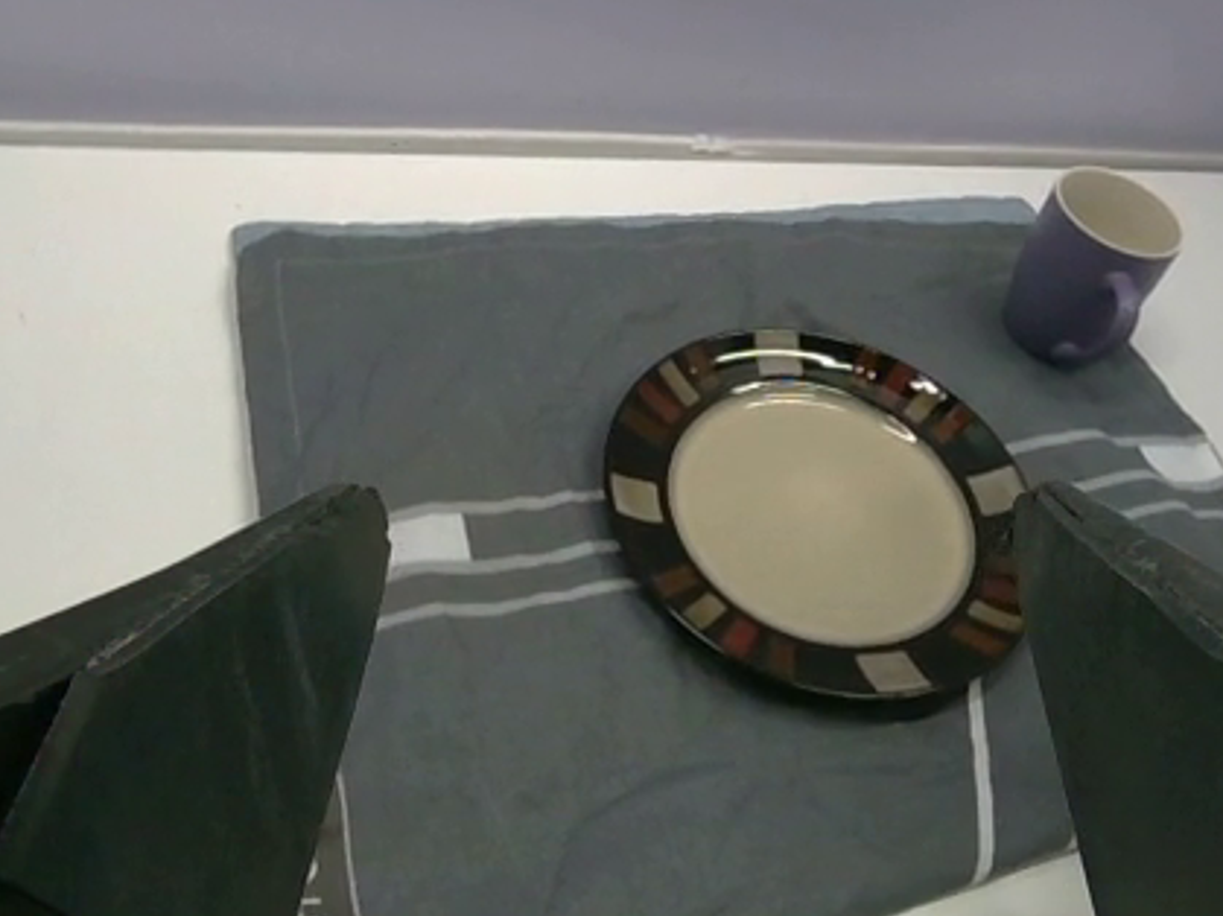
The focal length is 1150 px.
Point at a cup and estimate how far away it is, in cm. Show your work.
Position in the image: (1101, 249)
Opposite edges: (1037, 357), (1137, 182)
Apparent size = √((1137 − 1037)² + (357 − 182)²) = 202 px
Real size ≈ 12.1 cm
Distance = focal length × real size ÷ apparent size = 1150 × 12.1 ÷ 202 = 68.9 cm
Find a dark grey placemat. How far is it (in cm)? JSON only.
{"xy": [576, 821], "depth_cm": 43.6}
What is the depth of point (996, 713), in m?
0.519
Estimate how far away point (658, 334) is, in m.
0.626
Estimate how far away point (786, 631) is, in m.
0.516
